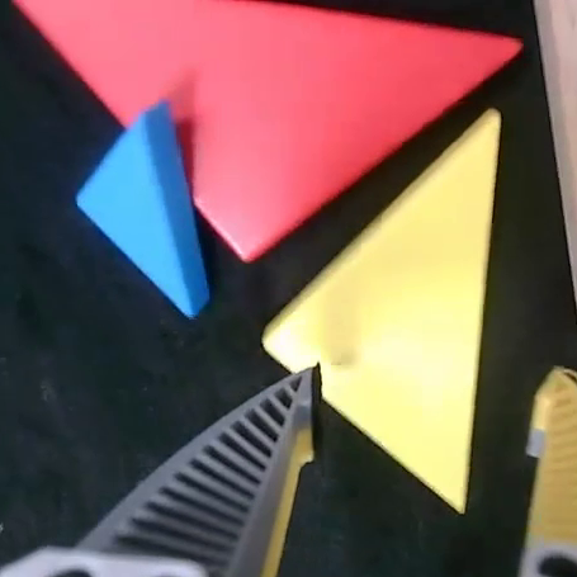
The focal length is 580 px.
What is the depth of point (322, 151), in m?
0.11
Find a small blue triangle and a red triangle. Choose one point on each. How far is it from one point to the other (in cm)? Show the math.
Small blue triangle: at (146, 209), depth ≈ 11.2 cm
Red triangle: at (274, 102), depth ≈ 10.9 cm
Difference in the image plane ≈ 3.2 cm
Depth difference = 11.2 - 10.9 = 0.3 cm
Distance = √(difference in the image plane² + depth difference²) = √(3.2² + 0.3²) = 3.2 cm
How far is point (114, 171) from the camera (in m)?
0.11
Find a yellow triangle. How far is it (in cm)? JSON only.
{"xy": [398, 330], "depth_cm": 12.9}
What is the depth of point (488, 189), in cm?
11.5
